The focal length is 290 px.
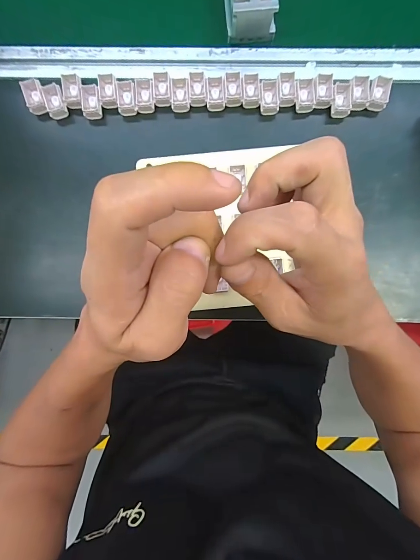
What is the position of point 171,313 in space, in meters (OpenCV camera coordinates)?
(-0.017, 0.015, 0.125)

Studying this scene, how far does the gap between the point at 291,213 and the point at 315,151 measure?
0.034 metres

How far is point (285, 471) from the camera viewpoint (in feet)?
0.907

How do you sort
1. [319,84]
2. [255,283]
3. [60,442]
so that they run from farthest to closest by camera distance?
[319,84] → [60,442] → [255,283]

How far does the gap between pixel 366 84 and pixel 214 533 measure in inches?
18.82

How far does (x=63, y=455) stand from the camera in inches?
9.81

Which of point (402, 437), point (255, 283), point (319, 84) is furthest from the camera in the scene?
point (319, 84)

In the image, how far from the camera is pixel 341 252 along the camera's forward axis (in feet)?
0.420

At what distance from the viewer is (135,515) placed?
229mm

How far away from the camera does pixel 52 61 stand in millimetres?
355

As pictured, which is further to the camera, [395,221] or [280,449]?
[395,221]

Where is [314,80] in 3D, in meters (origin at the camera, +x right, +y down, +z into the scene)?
(0.125, -0.239, 0.341)

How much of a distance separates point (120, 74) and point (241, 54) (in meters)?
0.152

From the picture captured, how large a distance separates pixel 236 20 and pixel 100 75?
0.570ft

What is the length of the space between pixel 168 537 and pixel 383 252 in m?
0.362

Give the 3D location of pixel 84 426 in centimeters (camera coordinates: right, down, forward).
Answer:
(-11.0, 12.9, 25.1)

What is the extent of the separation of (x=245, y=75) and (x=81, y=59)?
20.5 centimetres

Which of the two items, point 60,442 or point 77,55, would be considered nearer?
point 60,442

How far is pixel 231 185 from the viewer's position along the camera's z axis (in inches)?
3.78

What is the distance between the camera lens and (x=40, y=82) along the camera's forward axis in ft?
1.143

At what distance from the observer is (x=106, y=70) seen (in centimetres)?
35.1

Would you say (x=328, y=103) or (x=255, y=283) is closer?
(x=255, y=283)

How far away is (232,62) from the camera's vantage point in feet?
1.177
